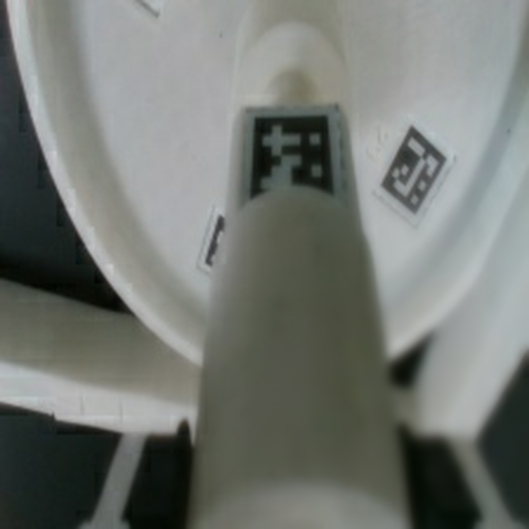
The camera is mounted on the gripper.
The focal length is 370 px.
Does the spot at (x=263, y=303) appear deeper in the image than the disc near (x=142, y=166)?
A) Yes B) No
B)
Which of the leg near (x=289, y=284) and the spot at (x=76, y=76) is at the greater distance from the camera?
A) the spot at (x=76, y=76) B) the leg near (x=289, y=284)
A)
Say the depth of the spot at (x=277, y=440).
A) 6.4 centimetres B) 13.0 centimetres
A)
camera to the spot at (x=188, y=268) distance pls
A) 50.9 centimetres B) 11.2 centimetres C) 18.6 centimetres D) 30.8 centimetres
C)
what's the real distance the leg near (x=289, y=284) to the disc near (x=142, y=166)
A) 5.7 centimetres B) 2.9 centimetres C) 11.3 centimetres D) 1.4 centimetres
C)
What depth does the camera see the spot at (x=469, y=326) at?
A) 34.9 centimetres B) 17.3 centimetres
B)
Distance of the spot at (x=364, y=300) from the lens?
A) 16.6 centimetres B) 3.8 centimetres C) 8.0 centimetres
C)
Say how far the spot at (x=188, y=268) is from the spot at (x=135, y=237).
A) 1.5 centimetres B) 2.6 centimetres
B)
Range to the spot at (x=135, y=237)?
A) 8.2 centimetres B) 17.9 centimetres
B)
